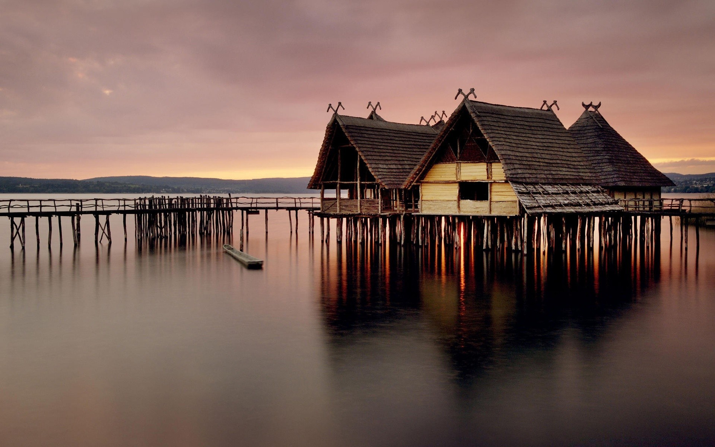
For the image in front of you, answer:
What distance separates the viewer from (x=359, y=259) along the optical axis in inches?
1234

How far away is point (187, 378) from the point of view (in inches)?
497

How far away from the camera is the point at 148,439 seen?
9.76 metres

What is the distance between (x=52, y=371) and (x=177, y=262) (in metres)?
18.4

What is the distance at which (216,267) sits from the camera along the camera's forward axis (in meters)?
29.5

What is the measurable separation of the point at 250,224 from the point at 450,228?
40.9 m

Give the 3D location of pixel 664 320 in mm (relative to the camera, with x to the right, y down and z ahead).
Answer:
(8545, 2686, 17844)

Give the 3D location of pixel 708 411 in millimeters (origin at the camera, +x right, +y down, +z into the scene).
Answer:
(5724, 3070, 10469)

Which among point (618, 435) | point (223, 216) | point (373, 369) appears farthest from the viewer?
point (223, 216)

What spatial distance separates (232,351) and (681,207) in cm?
2664

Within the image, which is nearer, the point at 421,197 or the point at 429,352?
the point at 429,352

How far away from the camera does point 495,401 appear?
11062 mm

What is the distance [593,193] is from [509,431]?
83.7 ft

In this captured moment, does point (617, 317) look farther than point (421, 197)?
No

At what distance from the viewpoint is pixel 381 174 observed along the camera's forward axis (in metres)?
33.0

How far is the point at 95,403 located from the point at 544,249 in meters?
26.3

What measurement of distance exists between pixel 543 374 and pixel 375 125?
24432 mm

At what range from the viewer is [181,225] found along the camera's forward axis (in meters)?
44.8

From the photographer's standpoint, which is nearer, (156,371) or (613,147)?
(156,371)

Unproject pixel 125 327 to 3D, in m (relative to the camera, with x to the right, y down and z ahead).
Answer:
(-6.31, 2.82, 17.44)

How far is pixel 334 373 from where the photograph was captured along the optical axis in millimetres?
12859

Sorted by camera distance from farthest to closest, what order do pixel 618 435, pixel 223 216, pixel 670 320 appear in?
pixel 223 216, pixel 670 320, pixel 618 435

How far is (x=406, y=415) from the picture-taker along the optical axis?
34.6ft
